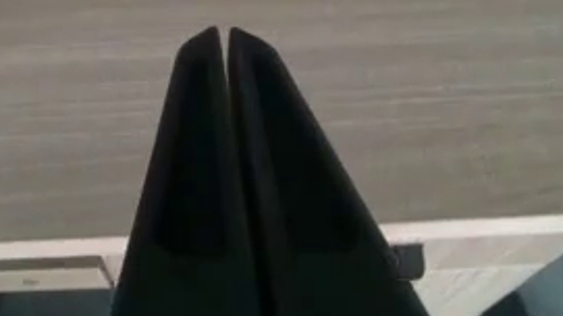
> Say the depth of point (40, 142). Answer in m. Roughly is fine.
0.40m
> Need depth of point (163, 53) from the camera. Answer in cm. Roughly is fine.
44cm
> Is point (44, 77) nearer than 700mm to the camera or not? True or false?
True
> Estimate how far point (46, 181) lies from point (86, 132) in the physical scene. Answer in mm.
40mm
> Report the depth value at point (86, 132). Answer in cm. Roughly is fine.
41cm
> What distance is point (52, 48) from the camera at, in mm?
430mm
